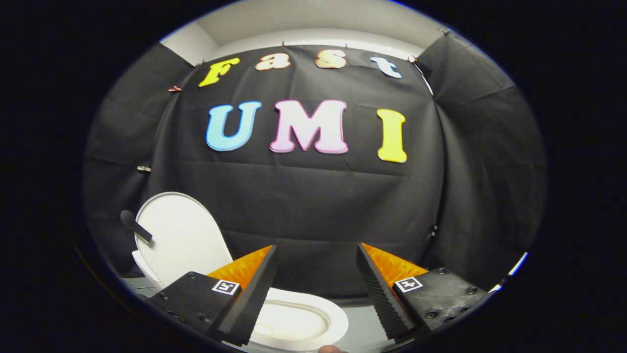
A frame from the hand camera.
Estimate depth: pixel (295, 203). [mm] Roughly is fine. Return JSON.
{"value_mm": 726}
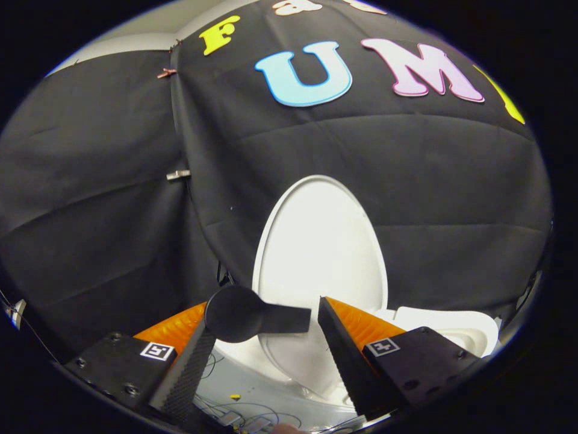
Estimate depth: pixel (241, 270). [mm] Roughly is fine. Return JSON.
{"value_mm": 1193}
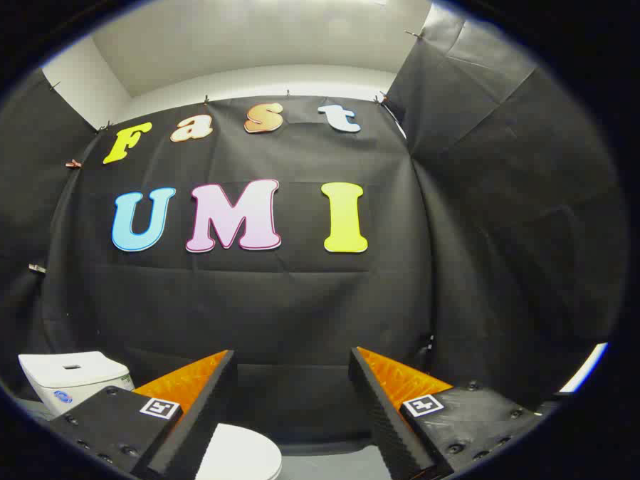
Estimate depth: pixel (404, 209). [mm] Roughly is fine. Return JSON.
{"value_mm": 929}
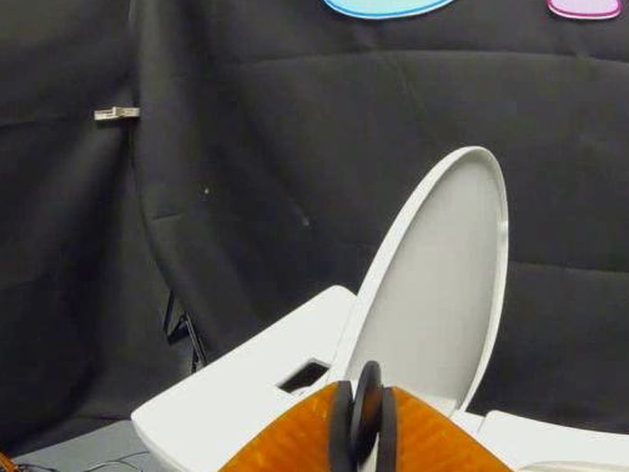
Estimate depth: the tank at (238, 386). [mm] Roughly is fine. Return JSON.
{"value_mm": 397}
